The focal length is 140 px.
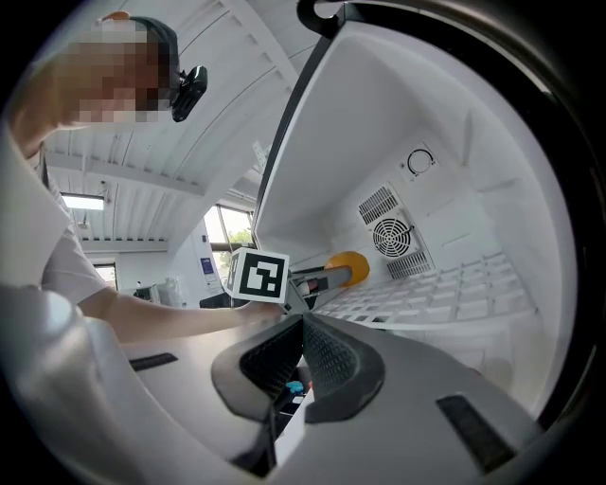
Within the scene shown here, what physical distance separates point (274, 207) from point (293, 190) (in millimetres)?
51

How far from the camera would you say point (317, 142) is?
15.1 cm

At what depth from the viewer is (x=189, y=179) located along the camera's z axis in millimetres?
1636

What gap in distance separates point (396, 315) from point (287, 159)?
230 millimetres

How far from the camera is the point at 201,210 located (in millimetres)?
2052

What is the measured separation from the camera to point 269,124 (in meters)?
1.421

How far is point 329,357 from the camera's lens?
71 millimetres

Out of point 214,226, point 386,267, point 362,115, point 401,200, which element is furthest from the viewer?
point 214,226

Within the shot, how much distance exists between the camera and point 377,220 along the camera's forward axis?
284 millimetres

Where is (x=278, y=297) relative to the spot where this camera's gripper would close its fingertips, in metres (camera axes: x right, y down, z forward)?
(-0.024, 0.016, 0.066)

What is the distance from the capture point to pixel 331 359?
69 millimetres

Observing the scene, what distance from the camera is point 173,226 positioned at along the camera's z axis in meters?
2.221

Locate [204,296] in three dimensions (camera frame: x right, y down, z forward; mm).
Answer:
(-2344, 1255, 2880)

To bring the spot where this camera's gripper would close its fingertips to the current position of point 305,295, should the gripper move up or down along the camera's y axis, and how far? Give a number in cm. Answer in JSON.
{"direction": "down", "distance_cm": 2.5}

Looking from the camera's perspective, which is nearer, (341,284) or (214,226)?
(341,284)

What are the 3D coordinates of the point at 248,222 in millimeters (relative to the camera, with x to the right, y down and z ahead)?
(-2342, -893, 5873)

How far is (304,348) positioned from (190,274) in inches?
152.47

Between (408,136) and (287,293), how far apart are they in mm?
311

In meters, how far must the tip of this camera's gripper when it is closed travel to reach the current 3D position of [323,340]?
0.036

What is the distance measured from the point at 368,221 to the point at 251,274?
0.871 ft

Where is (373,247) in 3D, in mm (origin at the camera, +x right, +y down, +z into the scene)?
(161, 11, 309)

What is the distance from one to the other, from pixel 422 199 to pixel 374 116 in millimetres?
157

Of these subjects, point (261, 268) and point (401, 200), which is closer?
point (261, 268)

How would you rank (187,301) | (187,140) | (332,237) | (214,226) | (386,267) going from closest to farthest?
(386,267)
(332,237)
(187,140)
(187,301)
(214,226)

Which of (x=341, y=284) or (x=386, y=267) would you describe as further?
(x=386, y=267)

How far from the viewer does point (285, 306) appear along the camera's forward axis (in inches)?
7.04

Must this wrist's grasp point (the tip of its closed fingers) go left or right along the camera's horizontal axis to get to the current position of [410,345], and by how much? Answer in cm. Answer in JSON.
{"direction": "right", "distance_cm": 6.1}
